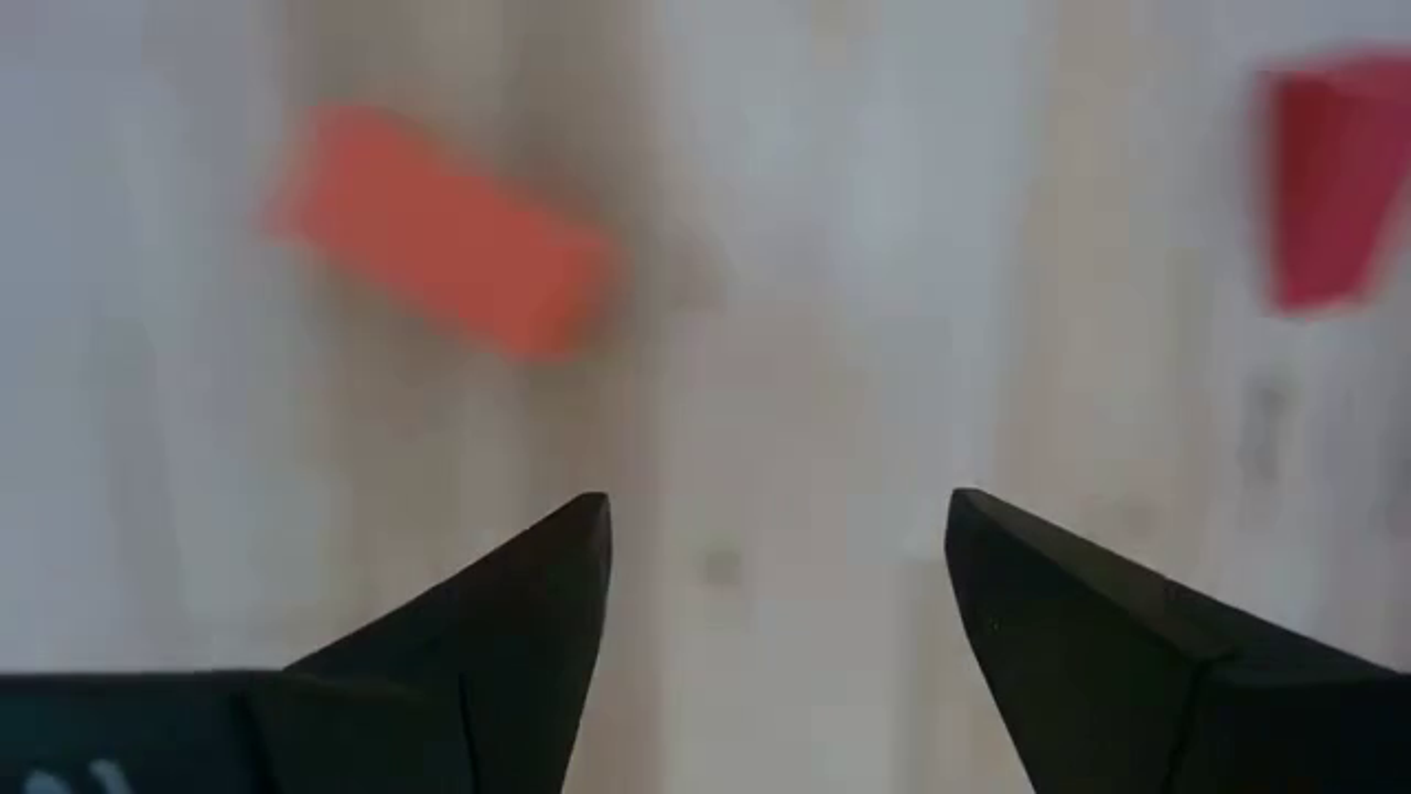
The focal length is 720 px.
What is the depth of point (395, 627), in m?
0.07
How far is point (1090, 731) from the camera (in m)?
0.07
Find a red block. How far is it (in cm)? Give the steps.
Location: (1339, 100)
Endpoints: (1339, 58), (1339, 301)
Apparent size = 301 - 58 = 243 px
Actual size ≈ 5.9 cm
Distance from the camera = focal length × actual size / apparent size = 720 × 5.9 / 243 = 17.5 cm
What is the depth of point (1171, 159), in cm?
17.2
